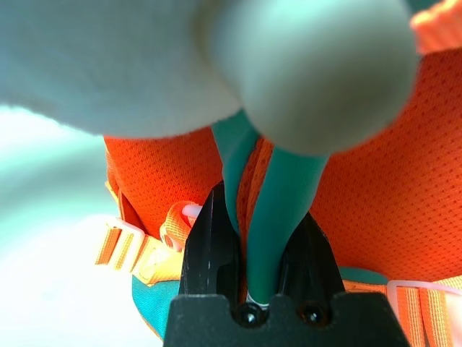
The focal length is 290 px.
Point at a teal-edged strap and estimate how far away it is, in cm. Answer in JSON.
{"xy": [292, 177], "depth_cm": 7.0}
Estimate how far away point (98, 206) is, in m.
0.260
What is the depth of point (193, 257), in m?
0.081
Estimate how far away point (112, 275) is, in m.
0.208
